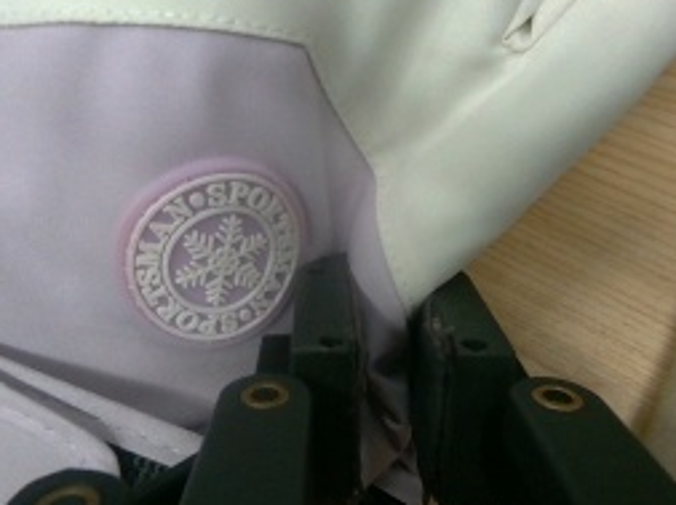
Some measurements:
> Tell me the width of the snowflake badge located at (212,249) in the real world.
Approx. 2.5 centimeters.
